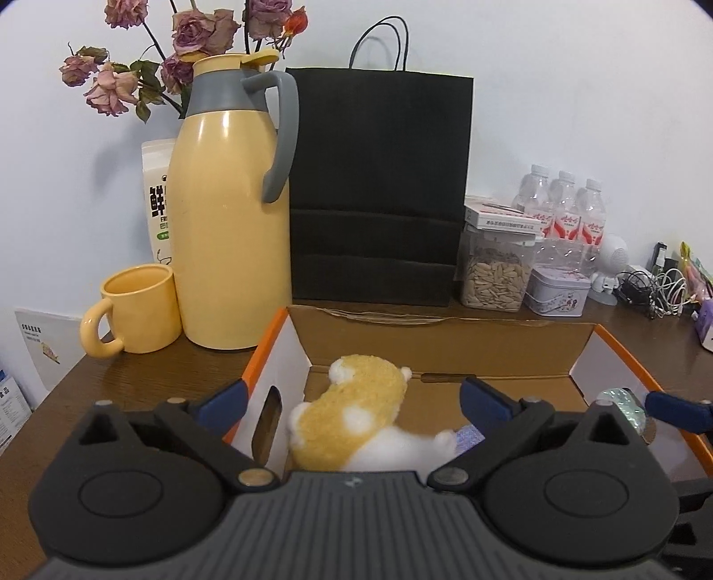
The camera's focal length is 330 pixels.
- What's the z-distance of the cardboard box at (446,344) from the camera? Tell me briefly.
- It's about 309 mm away.
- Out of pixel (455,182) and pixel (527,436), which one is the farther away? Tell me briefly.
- Pixel (455,182) sits farther back.
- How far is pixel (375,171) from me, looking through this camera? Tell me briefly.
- About 419 mm.
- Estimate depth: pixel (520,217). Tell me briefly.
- That's 390 mm.
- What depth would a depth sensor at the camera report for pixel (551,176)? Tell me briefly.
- It's 506 mm away.
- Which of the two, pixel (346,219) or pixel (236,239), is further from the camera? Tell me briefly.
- Pixel (346,219).
